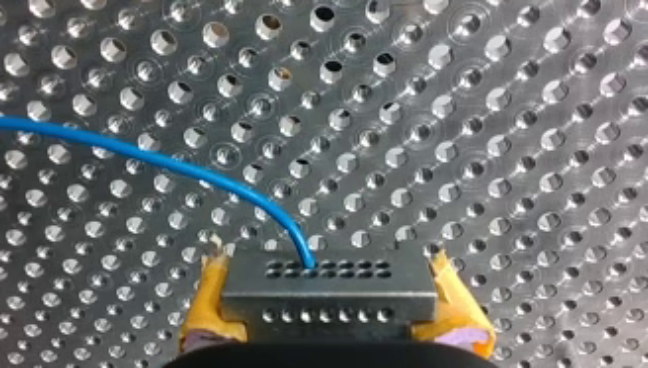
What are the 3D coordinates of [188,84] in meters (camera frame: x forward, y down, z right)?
(0.230, -0.038, -0.052)

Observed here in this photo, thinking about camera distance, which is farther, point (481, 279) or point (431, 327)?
point (481, 279)

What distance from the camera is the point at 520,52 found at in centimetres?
21.4

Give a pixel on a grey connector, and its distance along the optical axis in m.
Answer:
(328, 299), 0.111 m

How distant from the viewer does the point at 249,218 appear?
26.2 centimetres

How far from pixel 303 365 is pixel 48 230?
23.1 cm

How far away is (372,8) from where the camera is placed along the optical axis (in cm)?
20.9

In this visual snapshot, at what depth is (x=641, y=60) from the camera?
0.213 meters

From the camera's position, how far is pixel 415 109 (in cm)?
22.9

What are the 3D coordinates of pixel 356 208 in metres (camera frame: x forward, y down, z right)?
(0.257, 0.011, 0.014)

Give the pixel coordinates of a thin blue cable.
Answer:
[145,153]

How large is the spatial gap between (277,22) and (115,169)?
96 millimetres

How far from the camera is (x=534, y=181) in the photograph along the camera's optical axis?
24.3 cm

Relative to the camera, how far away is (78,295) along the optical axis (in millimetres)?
296

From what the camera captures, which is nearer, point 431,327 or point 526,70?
point 431,327

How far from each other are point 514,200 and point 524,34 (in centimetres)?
7.1

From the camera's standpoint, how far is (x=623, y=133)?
229 mm

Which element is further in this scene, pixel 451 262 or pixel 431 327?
pixel 451 262

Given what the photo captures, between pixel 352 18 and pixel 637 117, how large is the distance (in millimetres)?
113
